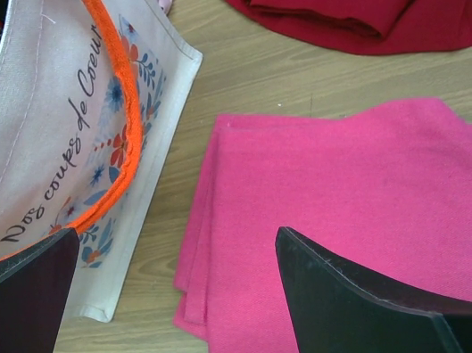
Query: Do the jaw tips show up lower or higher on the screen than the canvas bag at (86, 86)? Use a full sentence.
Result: The jaw tips are lower in the frame.
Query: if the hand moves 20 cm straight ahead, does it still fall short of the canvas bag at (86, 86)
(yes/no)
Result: No
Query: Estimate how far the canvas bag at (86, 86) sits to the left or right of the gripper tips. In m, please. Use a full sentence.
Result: The lateral offset of the canvas bag at (86, 86) from the gripper fingertips is 0.07 m left.
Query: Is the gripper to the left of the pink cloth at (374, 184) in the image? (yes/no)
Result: Yes
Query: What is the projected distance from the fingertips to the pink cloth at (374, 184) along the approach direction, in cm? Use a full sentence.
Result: Counting only the direction the gripper points, the pink cloth at (374, 184) is ahead of the jaw tips by 12 cm.
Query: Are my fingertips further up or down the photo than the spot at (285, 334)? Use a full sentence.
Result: In the photo, the fingertips appear further up.
